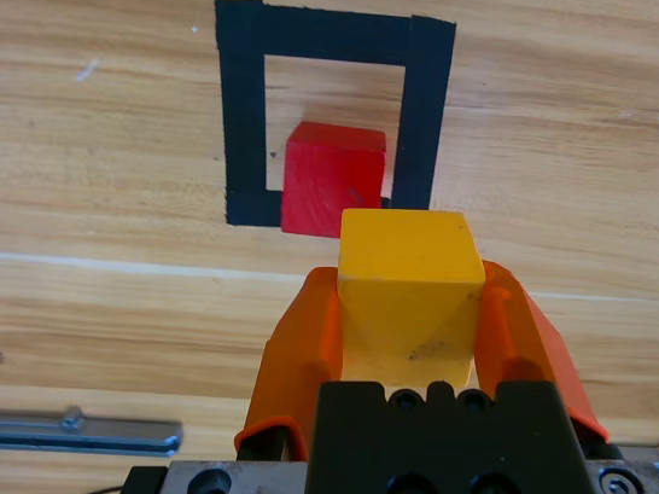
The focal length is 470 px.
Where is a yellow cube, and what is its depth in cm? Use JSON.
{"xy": [403, 280], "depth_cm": 12.1}
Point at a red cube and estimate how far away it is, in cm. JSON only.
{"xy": [332, 179], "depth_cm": 19.0}
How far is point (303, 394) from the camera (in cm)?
9.4
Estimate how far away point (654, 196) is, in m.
0.240
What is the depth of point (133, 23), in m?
0.199
